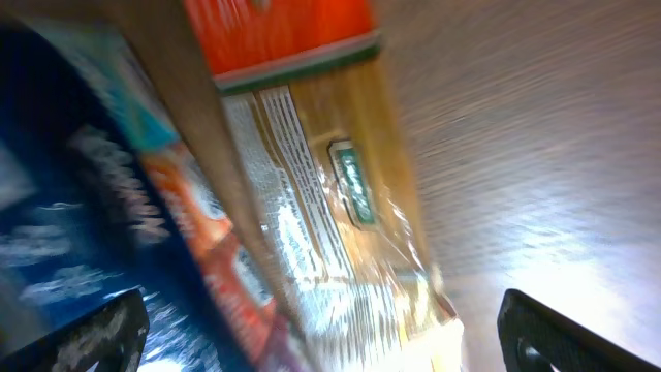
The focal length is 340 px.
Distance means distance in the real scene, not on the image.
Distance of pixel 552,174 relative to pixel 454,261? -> 6.4 cm.
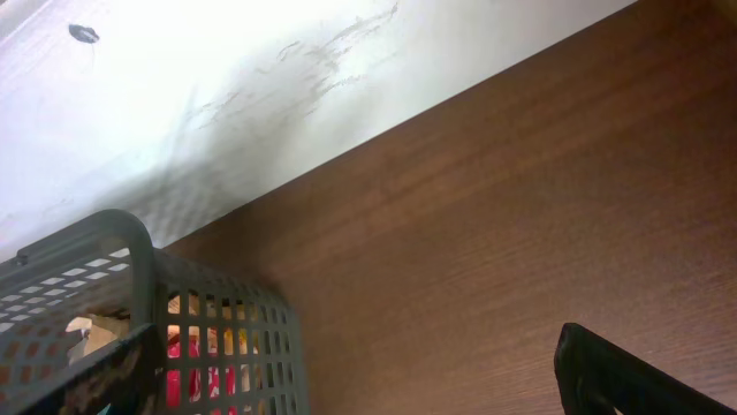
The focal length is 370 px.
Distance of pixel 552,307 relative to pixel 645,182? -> 17.2 cm.
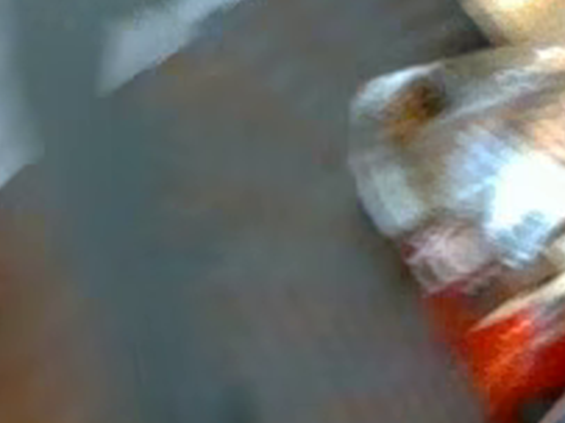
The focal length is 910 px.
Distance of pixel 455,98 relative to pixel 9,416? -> 31.6 cm.
